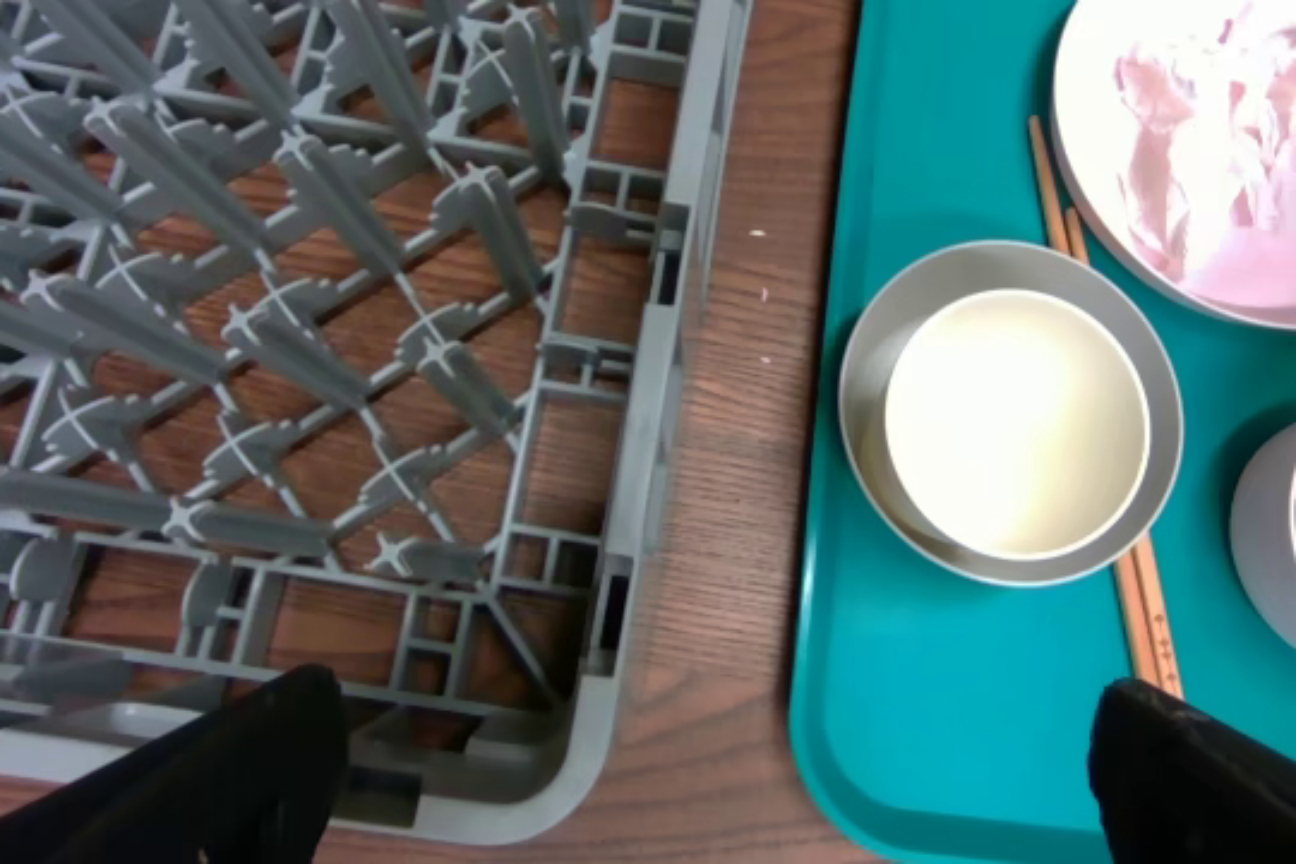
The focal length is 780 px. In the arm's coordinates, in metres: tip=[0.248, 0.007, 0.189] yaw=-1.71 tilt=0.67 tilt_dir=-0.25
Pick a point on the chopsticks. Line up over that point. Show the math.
Chopsticks: at (1146, 610)
Where the gripper would land: (670, 637)
Error right in the image: about 0.181 m
Error up in the image: about 0.012 m
Image right, in the arm's axes = (cos(yaw), sin(yaw)) = (cos(-1.71), sin(-1.71)) = (-0.139, -0.990)
Image up, in the arm's axes = (-sin(yaw), cos(yaw)) = (0.990, -0.139)
Move = error right * image right + error up * image up = 0.181 * (-0.139, -0.990) + 0.012 * (0.990, -0.139) = (-0.013, -0.181) m
Target = tip + move = (0.248, 0.007) + (-0.013, -0.181) = (0.235, -0.174) m
Distance to move = sqrt((-0.013)^2 + (-0.181)^2) = 0.181 m
Lined up already (within 0.02 m)? 0.181 >= 0.02, so no
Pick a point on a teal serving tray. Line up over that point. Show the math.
Teal serving tray: at (961, 745)
Where the gripper would land: (670, 637)
Error right in the image: about 0.108 m
Error up in the image: about -0.037 m
Image right, in the arm's axes = (cos(yaw), sin(yaw)) = (cos(-1.71), sin(-1.71)) = (-0.139, -0.990)
Image up, in the arm's axes = (-sin(yaw), cos(yaw)) = (0.990, -0.139)
Move = error right * image right + error up * image up = 0.108 * (-0.139, -0.990) + (-0.037) * (0.990, -0.139) = (-0.052, -0.102) m
Target = tip + move = (0.248, 0.007) + (-0.052, -0.102) = (0.196, -0.095) m
Distance to move = sqrt((-0.052)^2 + (-0.102)^2) = 0.114 m
Lined up already (within 0.02 m)? 0.114 >= 0.02, so no
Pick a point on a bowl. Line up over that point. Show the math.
Bowl: at (1009, 541)
Where the gripper would land: (670, 637)
Error right in the image: about 0.090 m
Error up in the image: about 0.031 m
Image right, in the arm's axes = (cos(yaw), sin(yaw)) = (cos(-1.71), sin(-1.71)) = (-0.139, -0.990)
Image up, in the arm's axes = (-sin(yaw), cos(yaw)) = (0.990, -0.139)
Move = error right * image right + error up * image up = 0.090 * (-0.139, -0.990) + 0.031 * (0.990, -0.139) = (0.018, -0.093) m
Target = tip + move = (0.248, 0.007) + (0.018, -0.093) = (0.266, -0.086) m
Distance to move = sqrt(0.018^2 + (-0.093)^2) = 0.095 m
Lined up already (within 0.02 m)? 0.095 >= 0.02, so no
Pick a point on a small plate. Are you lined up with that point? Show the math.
Small plate: at (1273, 270)
Where the gripper would land: (670, 637)
Error right in the image: about 0.249 m
Error up in the image: about 0.153 m
Image right, in the arm's axes = (cos(yaw), sin(yaw)) = (cos(-1.71), sin(-1.71)) = (-0.139, -0.990)
Image up, in the arm's axes = (-sin(yaw), cos(yaw)) = (0.990, -0.139)
Move = error right * image right + error up * image up = 0.249 * (-0.139, -0.990) + 0.153 * (0.990, -0.139) = (0.117, -0.268) m
Target = tip + move = (0.248, 0.007) + (0.117, -0.268) = (0.365, -0.261) m
Distance to move = sqrt(0.117^2 + (-0.268)^2) = 0.292 m
Lined up (within 0.02 m)? 0.292 >= 0.02, so no
